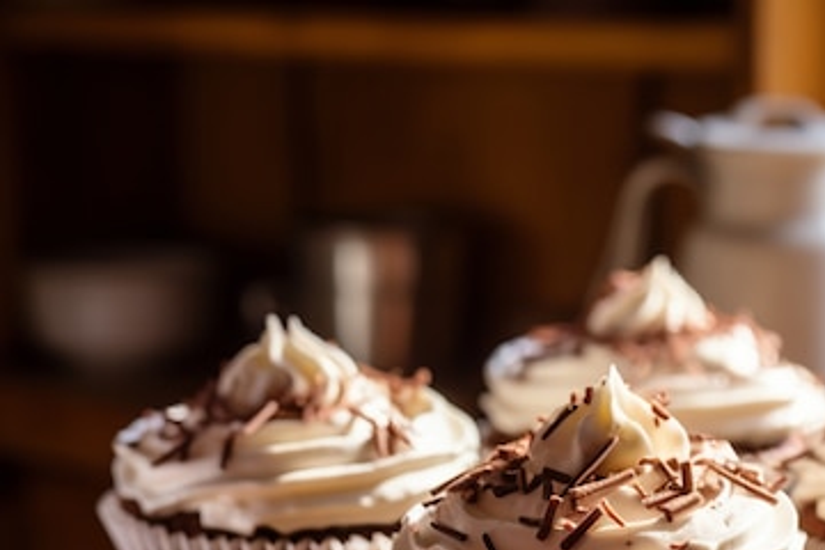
How far back from the lens is the white frosting swirl at x=601, y=525?
[A] 558mm
[B] 343mm
[C] 907mm
A
